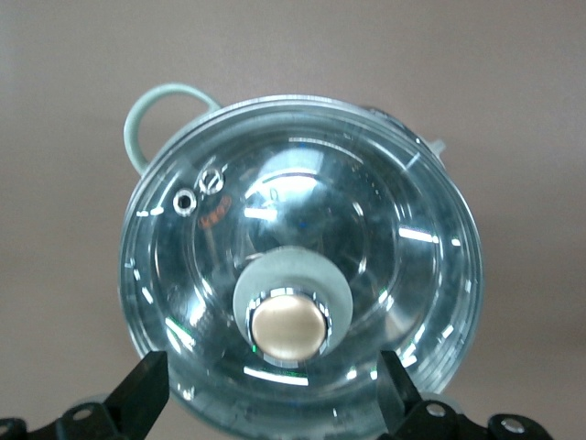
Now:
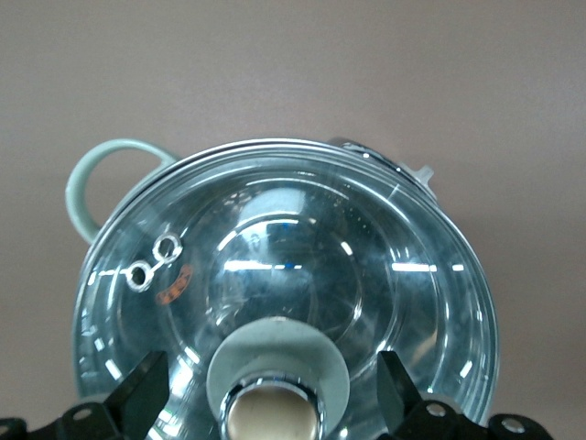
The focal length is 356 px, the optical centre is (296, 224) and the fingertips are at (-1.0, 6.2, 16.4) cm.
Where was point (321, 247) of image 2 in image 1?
[336, 206]
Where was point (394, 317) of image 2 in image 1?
[394, 277]
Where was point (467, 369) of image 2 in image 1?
[448, 332]
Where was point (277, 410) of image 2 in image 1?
[294, 317]
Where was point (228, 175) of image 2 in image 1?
[267, 126]
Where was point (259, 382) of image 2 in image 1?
[281, 293]
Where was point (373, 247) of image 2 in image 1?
[382, 212]
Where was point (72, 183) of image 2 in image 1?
[130, 120]
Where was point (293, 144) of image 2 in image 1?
[326, 104]
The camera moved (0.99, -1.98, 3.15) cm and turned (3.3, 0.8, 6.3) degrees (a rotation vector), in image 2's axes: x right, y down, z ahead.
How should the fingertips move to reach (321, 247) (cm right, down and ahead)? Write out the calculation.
In image 1: (336, 206)
Lens distortion: small
Without the rotation = (336, 206) rotated by (-3.3, -0.8, -6.3) degrees = (330, 222)
Disparity in y = 222 − 247 = -25 px
Pixels from centre = 222 − 224 = -2 px
Depth = (focal length × move down − pixels from centre × move ahead) / disparity = (356 × (-1.98) − (-2) × 3.15) / (-25) = (-704.88 − (-6.3)) / (-25) = -698.58 / (-25) = 27.9 cm
Right of the camera = (x − centre x) × depth / focal length = (321 − 296) × 27.9 / 356 = 2.0 cm
Down from the camera = (y − centre y) × depth / focal length = (247 − 224) × 27.9 / 356 = 1.8 cm
Offset = (right, down, depth) − fingertips = (2.0, 1.8, 27.9) − (-1.0, 6.2, 16.4) = (3.0, -4.4, 11.5) cm
Between the fingers? no
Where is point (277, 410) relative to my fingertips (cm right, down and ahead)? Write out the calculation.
In image 1: (294, 317)
Lens distortion: small
Without the rotation = (294, 317) rotated by (-3.3, -0.8, -6.3) degrees = (300, 339)
Disparity in y = 339 − 410 = -71 px
Pixels from centre = 339 − 224 = 115 px
Depth = (focal length × move down − pixels from centre × move ahead) / disparity = (356 × (-1.98) − 115 × 3.15) / (-71) = (-704.88 − 362.25) / (-71) = -1067.13 / (-71) = 15.0 cm
Right of the camera = (x − centre x) × depth / focal length = (277 − 296) × 15.0 / 356 = -0.8 cm
Down from the camera = (y − centre y) × depth / focal length = (410 − 224) × 15.0 / 356 = 7.8 cm
Offset = (right, down, depth) − fingertips = (-0.8, 7.8, 15.0) − (-1.0, 6.2, 16.4) = (0.2, 1.6, -1.4) cm
Between the fingers? maybe
